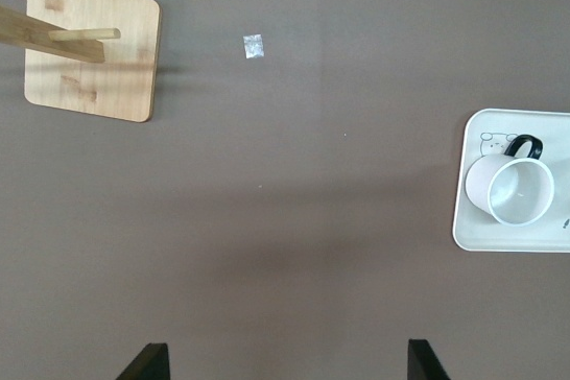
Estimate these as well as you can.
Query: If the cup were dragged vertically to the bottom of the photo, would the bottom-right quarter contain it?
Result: yes
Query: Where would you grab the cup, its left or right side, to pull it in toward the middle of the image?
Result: left
